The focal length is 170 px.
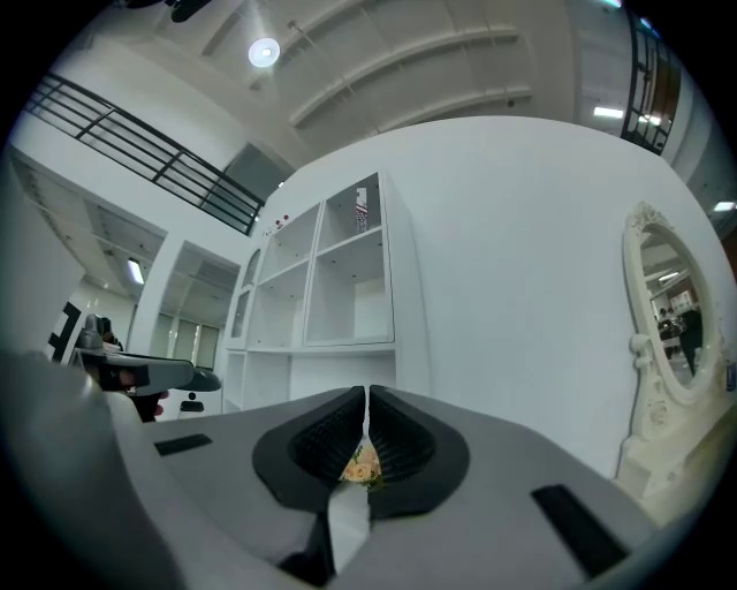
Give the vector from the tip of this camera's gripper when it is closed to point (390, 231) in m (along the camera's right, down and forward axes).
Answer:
(0.070, -0.234, 0.345)

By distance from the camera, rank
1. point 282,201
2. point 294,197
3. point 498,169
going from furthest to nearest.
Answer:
point 282,201, point 294,197, point 498,169

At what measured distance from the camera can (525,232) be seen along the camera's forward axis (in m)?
0.478

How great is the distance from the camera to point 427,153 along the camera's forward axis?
2.857ft

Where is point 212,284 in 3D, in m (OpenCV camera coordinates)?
(-2.687, -0.242, 2.434)

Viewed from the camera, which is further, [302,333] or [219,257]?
[219,257]

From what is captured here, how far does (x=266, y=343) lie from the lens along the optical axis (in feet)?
2.487

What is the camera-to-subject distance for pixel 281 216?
1.738 metres

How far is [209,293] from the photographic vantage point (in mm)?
3118

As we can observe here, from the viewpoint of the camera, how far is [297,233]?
0.903 m

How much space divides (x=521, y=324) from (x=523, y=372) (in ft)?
0.466

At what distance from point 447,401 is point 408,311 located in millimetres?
319

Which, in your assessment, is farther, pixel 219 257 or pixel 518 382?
pixel 219 257

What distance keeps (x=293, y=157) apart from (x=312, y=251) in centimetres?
448.0

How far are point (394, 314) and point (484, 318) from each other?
1.100 feet

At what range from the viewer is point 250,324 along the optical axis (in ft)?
2.329

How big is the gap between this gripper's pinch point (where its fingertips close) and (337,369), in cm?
63.3

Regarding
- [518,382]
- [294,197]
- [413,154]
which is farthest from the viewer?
[294,197]

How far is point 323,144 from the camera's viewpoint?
12.105 ft

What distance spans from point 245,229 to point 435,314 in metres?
2.979

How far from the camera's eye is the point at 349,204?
0.722 meters

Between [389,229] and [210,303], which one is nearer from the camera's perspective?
[389,229]

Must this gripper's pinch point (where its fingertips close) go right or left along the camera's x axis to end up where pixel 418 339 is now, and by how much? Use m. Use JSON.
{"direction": "right", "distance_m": 0.145}

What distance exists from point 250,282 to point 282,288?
0.683ft

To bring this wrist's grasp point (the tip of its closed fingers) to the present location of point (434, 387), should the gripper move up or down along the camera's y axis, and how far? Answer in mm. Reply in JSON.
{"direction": "down", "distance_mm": 230}

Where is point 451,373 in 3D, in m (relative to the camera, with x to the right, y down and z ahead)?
(0.261, 0.235, 0.484)

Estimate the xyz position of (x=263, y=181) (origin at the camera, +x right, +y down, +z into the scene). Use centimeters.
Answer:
(-235.4, -263.0, 315.9)
